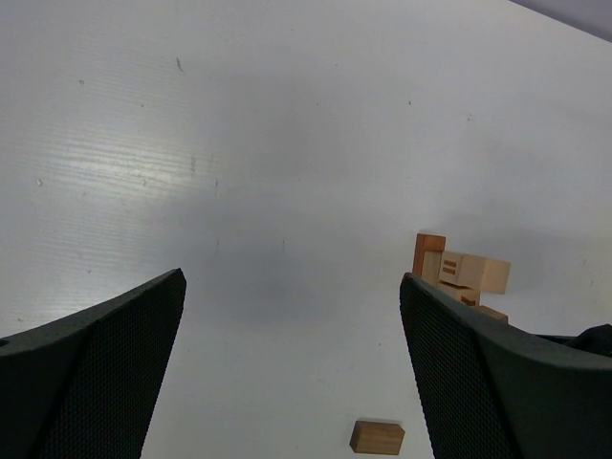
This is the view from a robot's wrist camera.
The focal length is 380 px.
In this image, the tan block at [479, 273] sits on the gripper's right.
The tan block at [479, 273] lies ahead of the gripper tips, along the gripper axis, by 10.5 centimeters.
